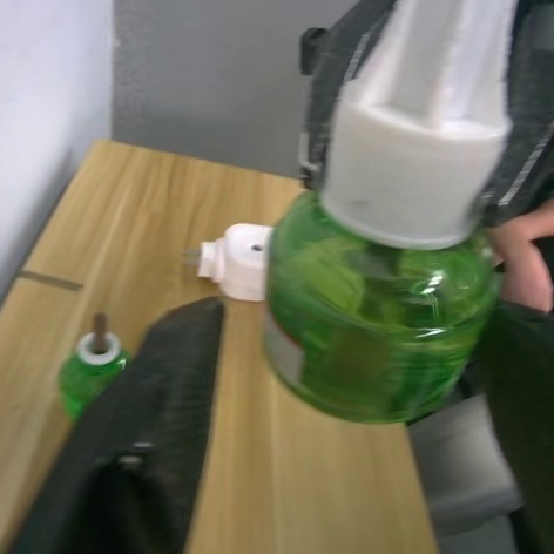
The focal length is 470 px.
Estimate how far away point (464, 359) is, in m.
0.087
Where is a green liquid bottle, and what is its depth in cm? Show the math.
Pixel: (372, 330)
Endpoints: (268, 291), (476, 341)
Span in the image = sqrt((476 - 268)**2 + (341 - 291)**2) = 214 px
Real span ~ 3.9 cm
Depth = focal length * real span / span in the image = 470 * 3.9 / 214 = 8.6 cm
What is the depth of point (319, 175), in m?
0.074
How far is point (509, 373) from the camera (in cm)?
7.5
